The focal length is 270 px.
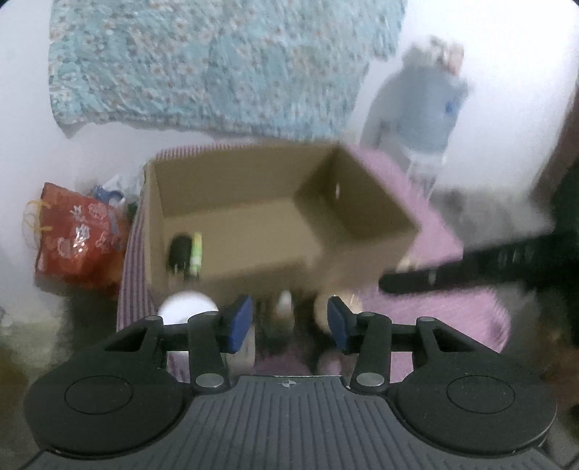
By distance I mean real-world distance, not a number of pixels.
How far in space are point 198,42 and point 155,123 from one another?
13.23 inches

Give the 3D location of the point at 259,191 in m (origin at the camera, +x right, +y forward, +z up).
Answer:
(-0.048, 0.416, 0.073)

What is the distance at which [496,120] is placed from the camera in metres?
1.205

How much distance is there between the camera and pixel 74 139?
0.749 meters

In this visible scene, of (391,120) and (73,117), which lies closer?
(73,117)

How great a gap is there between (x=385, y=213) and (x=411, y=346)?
0.281 m

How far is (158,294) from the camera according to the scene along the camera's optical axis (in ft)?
0.618

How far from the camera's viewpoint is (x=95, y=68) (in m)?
0.600

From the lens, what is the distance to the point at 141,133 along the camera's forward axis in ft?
2.790

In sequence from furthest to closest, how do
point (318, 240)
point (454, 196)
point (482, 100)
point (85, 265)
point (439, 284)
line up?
point (454, 196) > point (482, 100) > point (85, 265) > point (318, 240) > point (439, 284)

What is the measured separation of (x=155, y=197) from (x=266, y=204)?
0.607 feet

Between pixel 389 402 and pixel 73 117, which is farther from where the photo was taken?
pixel 73 117

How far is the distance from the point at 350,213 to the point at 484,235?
1.363 meters

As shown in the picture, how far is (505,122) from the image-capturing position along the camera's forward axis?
1.234m

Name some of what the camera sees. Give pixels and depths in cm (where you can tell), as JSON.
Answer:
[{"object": "pale blue water jug", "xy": [420, 109]}, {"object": "red printed bag", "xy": [80, 239], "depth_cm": 55.3}, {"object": "open cardboard box", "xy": [362, 203], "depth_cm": 38.7}, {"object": "light blue floral cloth", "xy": [217, 65], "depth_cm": 75.4}, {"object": "green tube", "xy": [196, 253], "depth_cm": 33.0}]

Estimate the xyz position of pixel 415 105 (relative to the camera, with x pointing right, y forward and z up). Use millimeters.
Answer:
(516, 940, 551)

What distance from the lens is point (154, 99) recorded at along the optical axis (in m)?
0.769

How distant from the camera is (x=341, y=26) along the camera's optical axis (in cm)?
74.4
